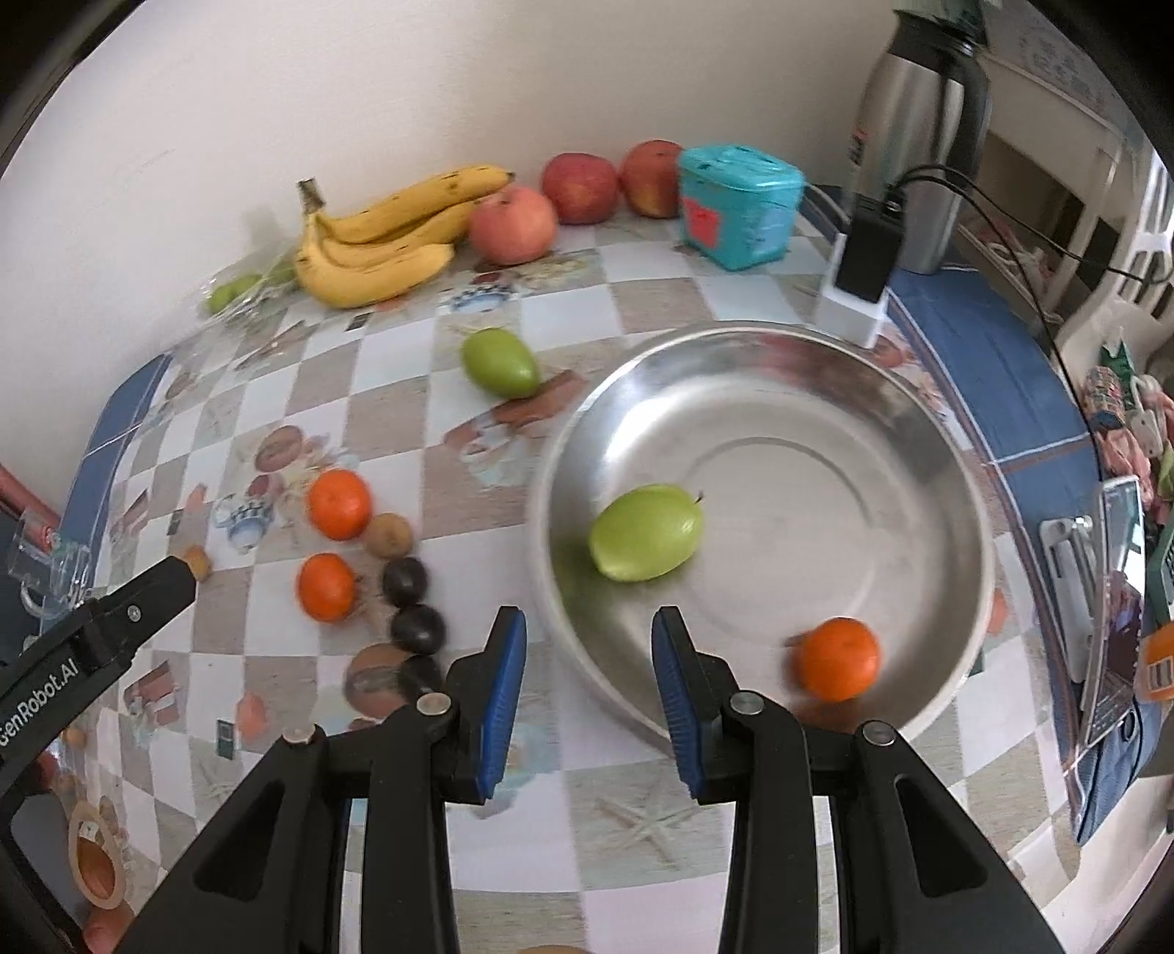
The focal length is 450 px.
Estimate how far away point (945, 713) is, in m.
0.16
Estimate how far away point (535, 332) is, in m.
0.30
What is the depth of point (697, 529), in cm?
19.9
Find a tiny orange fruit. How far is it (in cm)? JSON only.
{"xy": [323, 577], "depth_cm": 20.1}
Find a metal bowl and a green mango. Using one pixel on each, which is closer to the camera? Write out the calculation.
Metal bowl: pixel (837, 494), depth: about 22.0 cm
Green mango: pixel (650, 528), depth: about 19.4 cm
Compare the depths: 19.4 < 22.0
Closer: green mango
